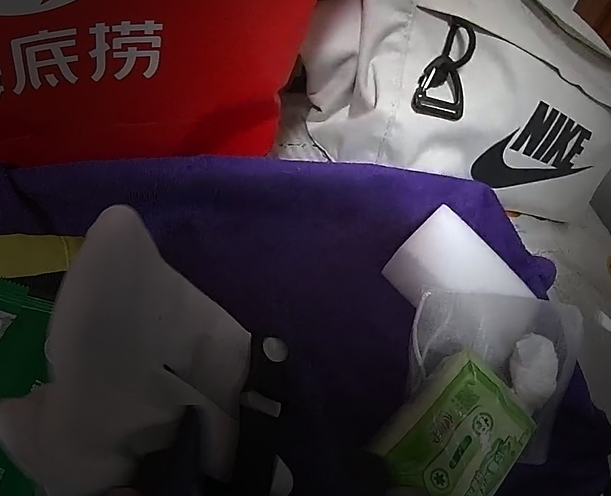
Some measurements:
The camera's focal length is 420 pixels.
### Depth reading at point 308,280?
21.0 cm

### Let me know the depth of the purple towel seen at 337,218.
23.1 cm

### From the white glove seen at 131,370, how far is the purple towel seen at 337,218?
14.8 cm

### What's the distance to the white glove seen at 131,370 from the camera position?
10.9 cm

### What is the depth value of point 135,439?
9.7 cm

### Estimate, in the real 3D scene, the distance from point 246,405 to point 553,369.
15.0 cm

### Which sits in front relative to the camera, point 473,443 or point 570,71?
Point 473,443

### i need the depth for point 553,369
17.7 cm

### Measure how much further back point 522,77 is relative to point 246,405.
9.1 cm

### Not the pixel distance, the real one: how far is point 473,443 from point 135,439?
13.3 cm

